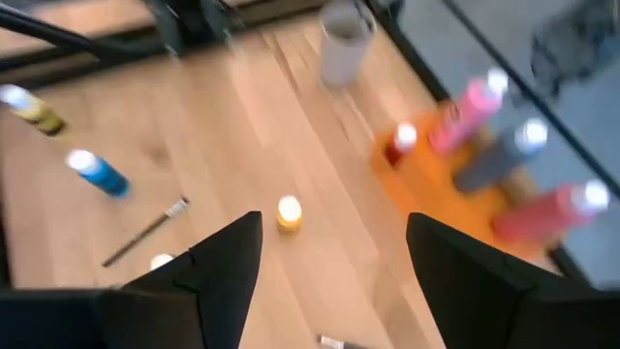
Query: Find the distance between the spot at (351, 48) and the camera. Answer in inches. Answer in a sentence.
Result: Measured from the camera, the spot at (351, 48) is 18.8 inches away.
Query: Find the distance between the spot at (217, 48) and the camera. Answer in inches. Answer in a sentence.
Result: Measured from the camera, the spot at (217, 48) is 23.6 inches away.
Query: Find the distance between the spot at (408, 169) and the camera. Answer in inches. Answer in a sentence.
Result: Measured from the camera, the spot at (408, 169) is 20.9 inches away.
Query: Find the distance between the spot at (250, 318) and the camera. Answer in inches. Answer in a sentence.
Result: Measured from the camera, the spot at (250, 318) is 16.6 inches away.
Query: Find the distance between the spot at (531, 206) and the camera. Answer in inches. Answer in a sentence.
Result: Measured from the camera, the spot at (531, 206) is 16.7 inches away.
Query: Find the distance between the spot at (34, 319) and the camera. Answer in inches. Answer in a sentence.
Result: Measured from the camera, the spot at (34, 319) is 1.3 inches away.
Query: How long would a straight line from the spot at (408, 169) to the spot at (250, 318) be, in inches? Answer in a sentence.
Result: The 3D distance between the spot at (408, 169) and the spot at (250, 318) comes to 13.3 inches.
